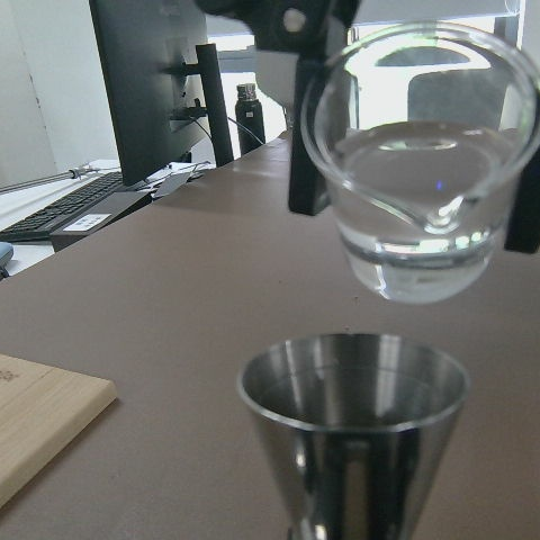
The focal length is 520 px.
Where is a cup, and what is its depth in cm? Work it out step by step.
Position in the image: (424, 118)
Edges: (301, 111), (513, 196)
Apparent size = √((513 − 301)² + (196 − 111)²) = 228 px
Real size ≈ 6.1 cm
Distance from the camera = focal length × real size ÷ apparent size = 520 × 6.1 ÷ 228 = 13.9 cm
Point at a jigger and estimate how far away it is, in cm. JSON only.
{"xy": [354, 411], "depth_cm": 20.5}
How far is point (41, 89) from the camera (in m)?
2.099
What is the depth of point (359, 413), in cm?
20.5
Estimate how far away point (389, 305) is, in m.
0.536
